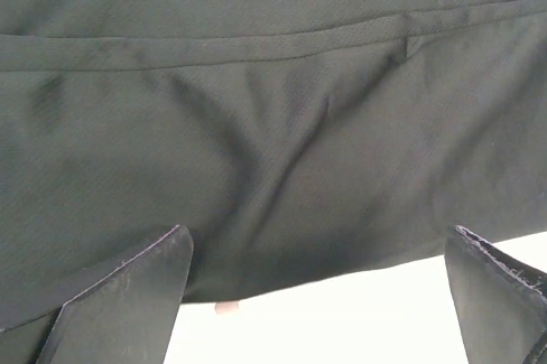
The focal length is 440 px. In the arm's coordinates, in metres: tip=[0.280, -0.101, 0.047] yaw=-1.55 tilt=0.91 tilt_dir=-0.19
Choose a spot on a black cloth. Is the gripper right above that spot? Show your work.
Black cloth: at (318, 78)
Spot straight below the gripper: (297, 225)
Gap right in the picture ~ 0.008 m
Gap up in the picture ~ 0.062 m
Picture right, in the arm's axes = (cos(yaw), sin(yaw)) = (cos(-1.55), sin(-1.55)) = (0.021, -1.000)
Picture up, in the arm's axes = (-sin(yaw), cos(yaw)) = (1.000, 0.021)
Move = gap right * picture right + gap up * picture up = 0.008 * (0.021, -1.000) + 0.062 * (1.000, 0.021) = (0.062, -0.007) m
Goal = tip + move = (0.280, -0.101) + (0.062, -0.007) = (0.342, -0.108) m
Distance to move = sqrt(0.062**2 + (-0.007)**2) = 0.062 m
Lined up (within 0.02 m)? 0.062 >= 0.02, so no
